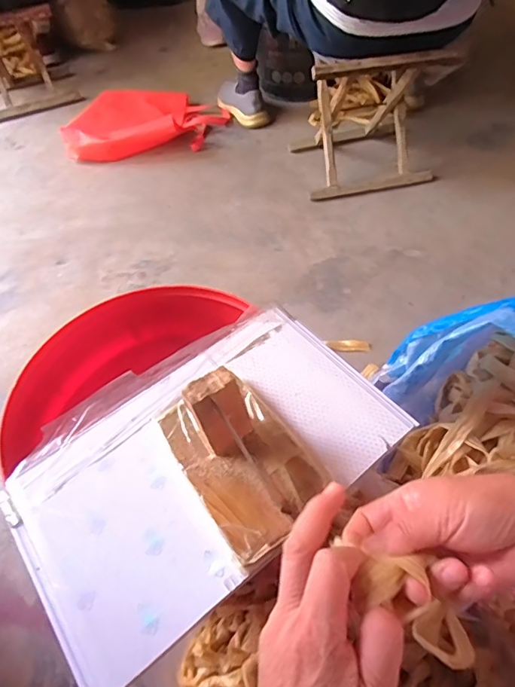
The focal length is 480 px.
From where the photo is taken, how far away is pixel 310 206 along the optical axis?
1.16m

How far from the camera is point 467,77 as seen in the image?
4.707 ft

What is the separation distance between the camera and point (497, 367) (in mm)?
725

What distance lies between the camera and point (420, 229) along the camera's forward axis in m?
1.09

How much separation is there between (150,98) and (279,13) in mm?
613

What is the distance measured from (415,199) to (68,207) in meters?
0.88

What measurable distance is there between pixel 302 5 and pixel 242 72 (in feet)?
1.30

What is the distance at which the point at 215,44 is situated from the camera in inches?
69.77

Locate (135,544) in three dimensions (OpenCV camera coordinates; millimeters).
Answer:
(-94, 155, 368)

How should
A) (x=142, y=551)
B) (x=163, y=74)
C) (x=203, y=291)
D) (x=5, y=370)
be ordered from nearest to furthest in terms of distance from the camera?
(x=142, y=551) < (x=203, y=291) < (x=5, y=370) < (x=163, y=74)

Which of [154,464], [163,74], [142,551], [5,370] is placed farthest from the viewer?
[163,74]

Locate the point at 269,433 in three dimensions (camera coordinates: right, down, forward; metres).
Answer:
(0.010, 0.074, 0.389)

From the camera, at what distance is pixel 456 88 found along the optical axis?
1.45m

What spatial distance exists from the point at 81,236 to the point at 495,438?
3.327ft

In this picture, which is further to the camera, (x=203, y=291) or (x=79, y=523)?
(x=203, y=291)

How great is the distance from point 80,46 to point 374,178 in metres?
1.37

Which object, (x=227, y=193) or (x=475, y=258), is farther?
(x=227, y=193)

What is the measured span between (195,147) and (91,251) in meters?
0.45

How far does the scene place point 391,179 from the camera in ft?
3.89

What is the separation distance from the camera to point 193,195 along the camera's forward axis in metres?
1.22

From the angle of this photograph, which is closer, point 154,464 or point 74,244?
point 154,464

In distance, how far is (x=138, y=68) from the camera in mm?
1739

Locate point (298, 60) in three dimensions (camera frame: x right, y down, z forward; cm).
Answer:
(11.7, -80.7, 135.7)
